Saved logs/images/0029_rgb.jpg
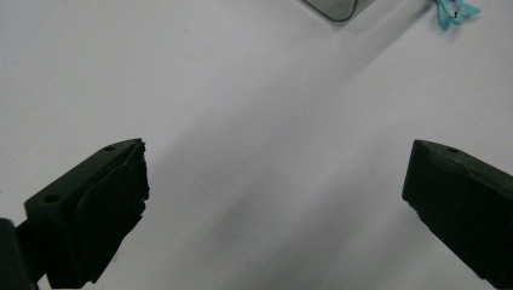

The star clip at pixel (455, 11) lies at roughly one hundred forty-two millimetres from the camera.
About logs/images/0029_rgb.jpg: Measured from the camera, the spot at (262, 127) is one hundred forty millimetres away.
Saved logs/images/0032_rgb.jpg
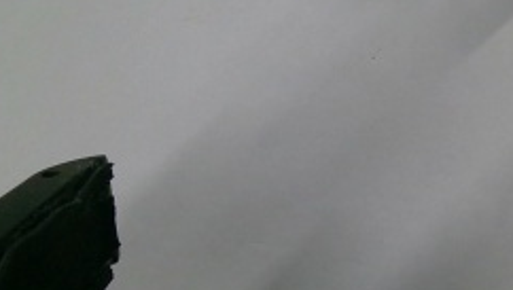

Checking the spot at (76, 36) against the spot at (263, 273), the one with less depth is the spot at (263, 273).
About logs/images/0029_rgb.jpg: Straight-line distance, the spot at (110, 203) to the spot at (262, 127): eighty-six millimetres.
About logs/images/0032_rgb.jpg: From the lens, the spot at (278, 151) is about one hundred forty-four millimetres away.
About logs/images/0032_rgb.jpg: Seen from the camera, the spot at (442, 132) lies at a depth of one hundred thirty-three millimetres.
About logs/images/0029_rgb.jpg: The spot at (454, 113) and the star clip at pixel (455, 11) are sixty millimetres apart.
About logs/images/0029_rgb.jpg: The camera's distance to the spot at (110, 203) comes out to sixty-nine millimetres.
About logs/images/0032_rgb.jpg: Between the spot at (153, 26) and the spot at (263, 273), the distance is ninety-nine millimetres.
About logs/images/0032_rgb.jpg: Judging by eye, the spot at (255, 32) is one hundred sixty-two millimetres from the camera.
